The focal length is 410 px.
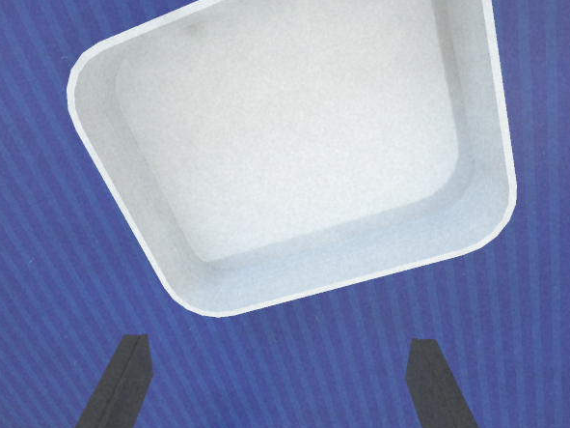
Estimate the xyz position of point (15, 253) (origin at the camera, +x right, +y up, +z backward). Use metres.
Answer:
(-0.244, -0.036, -0.367)

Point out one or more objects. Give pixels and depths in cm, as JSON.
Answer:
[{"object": "bin", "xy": [302, 133], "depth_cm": 30.7}]

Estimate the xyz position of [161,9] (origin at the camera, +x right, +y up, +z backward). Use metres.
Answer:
(-0.085, 0.141, -0.277)

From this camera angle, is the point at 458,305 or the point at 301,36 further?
the point at 458,305

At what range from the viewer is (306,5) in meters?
0.27

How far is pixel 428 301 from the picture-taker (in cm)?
37.0

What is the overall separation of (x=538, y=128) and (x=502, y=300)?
15.6 centimetres

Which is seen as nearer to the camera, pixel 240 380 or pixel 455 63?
pixel 455 63

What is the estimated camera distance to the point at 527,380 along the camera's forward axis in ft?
1.32

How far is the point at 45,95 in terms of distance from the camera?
0.30 m

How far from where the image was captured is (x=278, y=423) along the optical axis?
44.5cm

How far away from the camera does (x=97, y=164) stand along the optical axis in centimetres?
26.1

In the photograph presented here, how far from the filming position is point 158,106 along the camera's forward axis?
0.992 feet

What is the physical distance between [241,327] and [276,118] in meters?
0.20

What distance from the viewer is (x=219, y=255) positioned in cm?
35.5

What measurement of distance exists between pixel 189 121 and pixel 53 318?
24.8 centimetres
